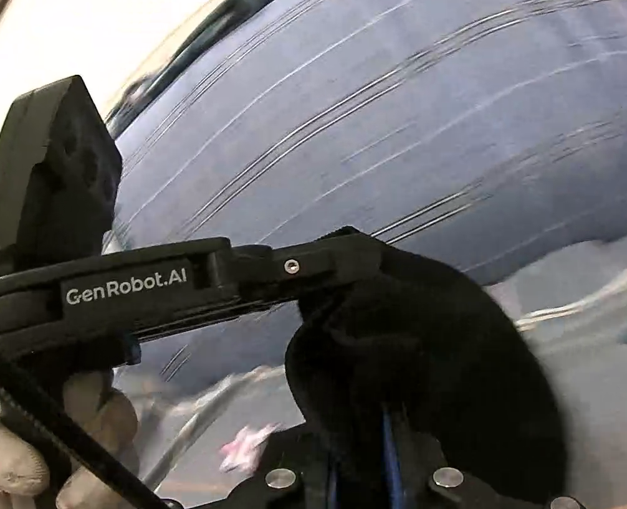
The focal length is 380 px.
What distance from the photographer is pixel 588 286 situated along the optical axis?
288 mm

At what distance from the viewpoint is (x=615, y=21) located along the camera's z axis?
0.270 meters

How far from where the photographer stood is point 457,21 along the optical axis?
353 millimetres

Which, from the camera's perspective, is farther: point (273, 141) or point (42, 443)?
point (273, 141)

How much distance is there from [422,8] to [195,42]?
0.340 m

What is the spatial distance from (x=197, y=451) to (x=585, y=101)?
647mm

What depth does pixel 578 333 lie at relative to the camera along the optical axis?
9.75 inches

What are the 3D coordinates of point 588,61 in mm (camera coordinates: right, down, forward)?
(286, -224, 299)

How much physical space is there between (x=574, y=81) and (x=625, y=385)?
1.030ft

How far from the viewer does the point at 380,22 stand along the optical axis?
1.276 feet

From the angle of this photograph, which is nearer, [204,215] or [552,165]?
[552,165]

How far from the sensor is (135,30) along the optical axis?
0.641 m

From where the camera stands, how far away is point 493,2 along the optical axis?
0.329 metres

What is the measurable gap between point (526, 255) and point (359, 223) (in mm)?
199

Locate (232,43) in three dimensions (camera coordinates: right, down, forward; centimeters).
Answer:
(-12.0, -30.0, 47.8)

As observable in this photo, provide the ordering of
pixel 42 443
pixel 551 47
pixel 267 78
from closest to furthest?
pixel 42 443
pixel 551 47
pixel 267 78

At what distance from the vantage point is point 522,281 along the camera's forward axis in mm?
370

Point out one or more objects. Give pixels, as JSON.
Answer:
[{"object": "black pants", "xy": [423, 346]}]
